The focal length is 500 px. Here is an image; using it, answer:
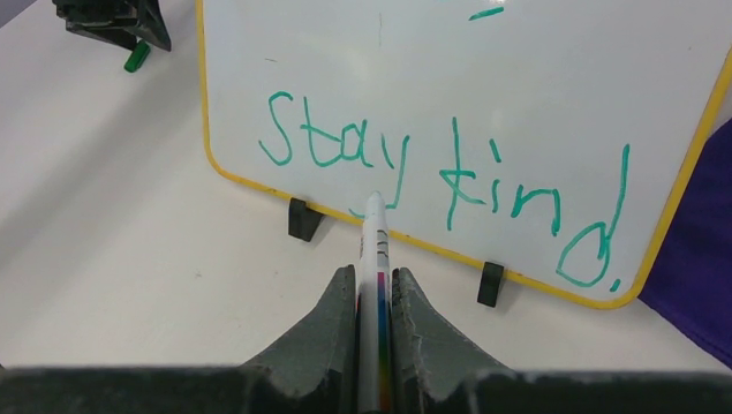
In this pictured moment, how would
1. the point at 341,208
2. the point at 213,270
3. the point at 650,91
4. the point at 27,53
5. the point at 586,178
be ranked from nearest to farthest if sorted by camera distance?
the point at 650,91
the point at 586,178
the point at 341,208
the point at 213,270
the point at 27,53

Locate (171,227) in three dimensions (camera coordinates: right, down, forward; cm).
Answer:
(-16.9, 1.8, 43.8)

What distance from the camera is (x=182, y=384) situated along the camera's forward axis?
0.110ft

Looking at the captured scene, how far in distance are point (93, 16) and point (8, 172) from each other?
0.599 feet

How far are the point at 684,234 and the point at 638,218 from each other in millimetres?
87

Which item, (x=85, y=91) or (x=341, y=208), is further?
(x=85, y=91)

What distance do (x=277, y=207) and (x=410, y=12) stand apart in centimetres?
20.1

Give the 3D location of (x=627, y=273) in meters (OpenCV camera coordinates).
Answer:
(0.156, 0.040, 0.289)

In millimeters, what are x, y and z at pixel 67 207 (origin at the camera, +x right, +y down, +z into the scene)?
(-279, 0, 473)

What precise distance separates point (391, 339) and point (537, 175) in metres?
0.21

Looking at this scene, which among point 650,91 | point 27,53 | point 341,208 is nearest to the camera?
point 650,91

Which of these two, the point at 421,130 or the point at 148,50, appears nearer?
the point at 421,130

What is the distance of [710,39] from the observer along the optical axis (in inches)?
9.10

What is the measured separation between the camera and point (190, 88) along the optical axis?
1.730 ft

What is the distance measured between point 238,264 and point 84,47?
0.38 meters

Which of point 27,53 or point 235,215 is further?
point 27,53

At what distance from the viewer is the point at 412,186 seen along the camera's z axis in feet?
1.12

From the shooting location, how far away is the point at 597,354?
0.32 meters

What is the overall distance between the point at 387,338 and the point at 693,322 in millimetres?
281

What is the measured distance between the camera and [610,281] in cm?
29.6

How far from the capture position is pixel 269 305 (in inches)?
15.02

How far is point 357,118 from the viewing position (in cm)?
34.4

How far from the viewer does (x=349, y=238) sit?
15.68 inches
